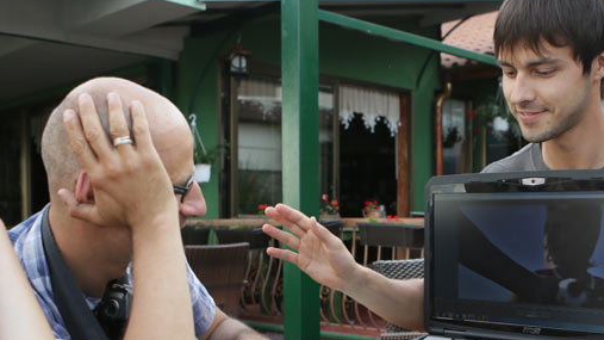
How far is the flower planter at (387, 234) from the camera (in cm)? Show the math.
Edge pixels: (357, 232), (424, 237)
Physical span: about 41.1 cm
Apparent span = sqrt((424 - 357)^2 + (237 - 232)^2) = 67 px
Focal length: about 780 px
Depth = focal length * physical span / apparent span = 780 * 41.1 / 67 = 478.5 cm
